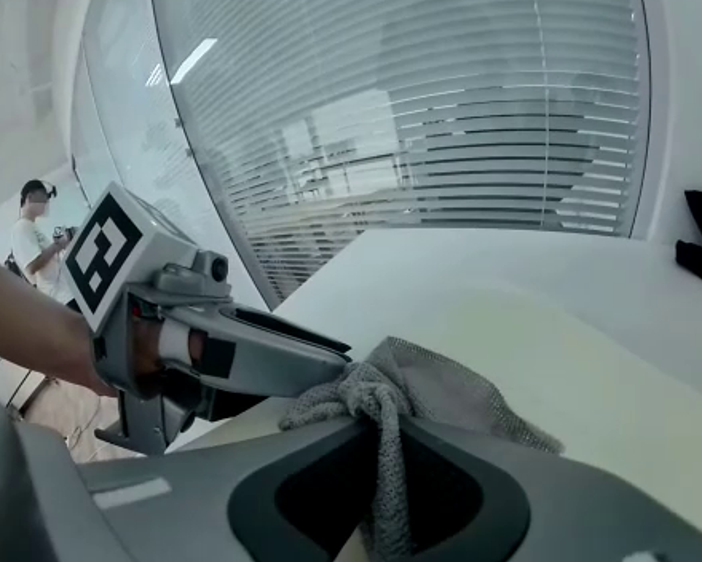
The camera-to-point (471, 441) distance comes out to 6.5 centimeters.
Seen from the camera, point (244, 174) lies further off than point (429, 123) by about 30.5 centimeters.
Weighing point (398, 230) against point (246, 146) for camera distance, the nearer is point (398, 230).
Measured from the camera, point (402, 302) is 27.5 centimeters away.
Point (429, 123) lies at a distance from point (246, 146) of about 48.7 centimeters.
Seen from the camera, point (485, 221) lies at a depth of 40.4 centimeters.
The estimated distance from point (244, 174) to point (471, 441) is 79.1 centimeters.
